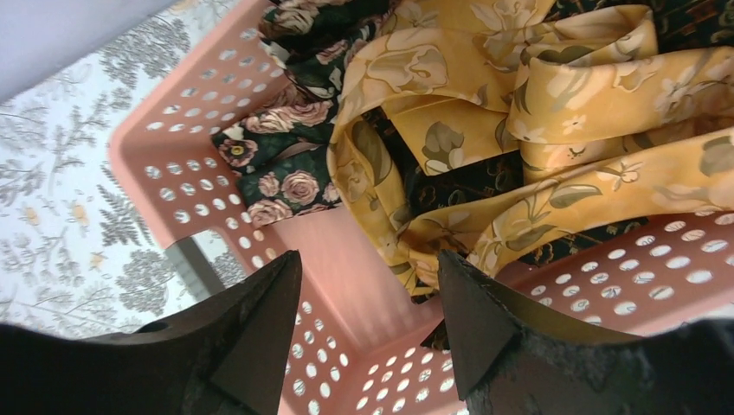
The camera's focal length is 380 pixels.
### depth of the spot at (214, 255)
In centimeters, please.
21.2 cm

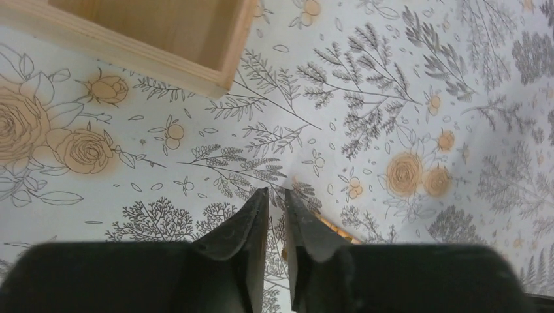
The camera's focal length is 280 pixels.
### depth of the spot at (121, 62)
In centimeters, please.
15.1 cm

